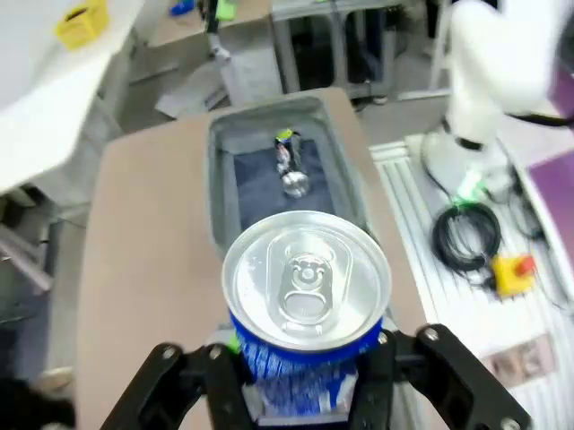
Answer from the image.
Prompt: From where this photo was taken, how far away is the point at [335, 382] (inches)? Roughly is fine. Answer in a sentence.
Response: The point at [335, 382] has a depth from the camera of 4 inches.

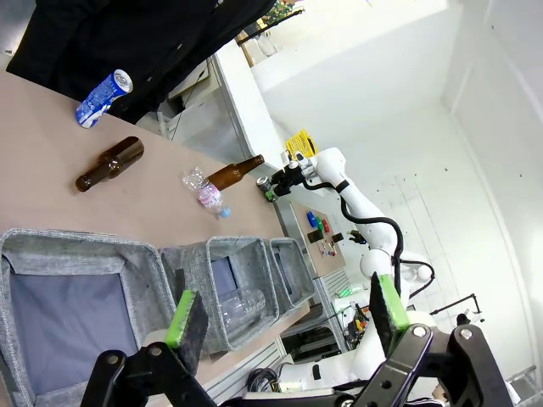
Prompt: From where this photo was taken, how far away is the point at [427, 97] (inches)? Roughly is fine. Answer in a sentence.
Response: The point at [427, 97] has a depth from the camera of 115 inches.

